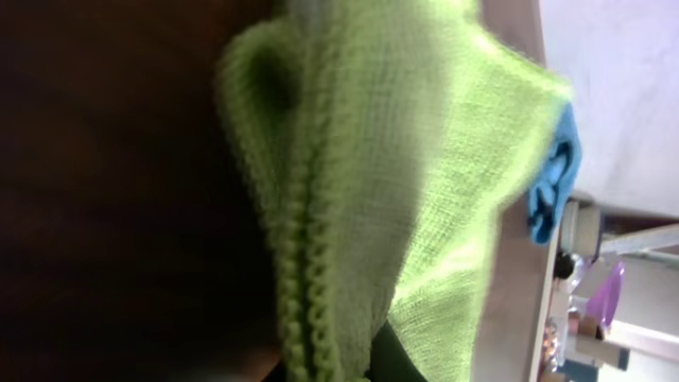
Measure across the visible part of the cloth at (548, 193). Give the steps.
Physical size: about 17.9 cm
Edge pixels: (531, 239), (575, 123)
Size in the image = sqrt((575 - 531)^2 + (239 - 123)^2) = 124 px
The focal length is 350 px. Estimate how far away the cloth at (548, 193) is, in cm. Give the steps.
Distance = focal length * physical size / size in the image = 350 * 17.9 / 124 = 50.5 cm
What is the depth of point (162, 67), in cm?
6.4
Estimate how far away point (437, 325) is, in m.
0.125
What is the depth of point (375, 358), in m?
0.062
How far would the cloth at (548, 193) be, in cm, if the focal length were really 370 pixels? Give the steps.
Distance = focal length * physical size / size in the image = 370 * 17.9 / 124 = 53.4 cm
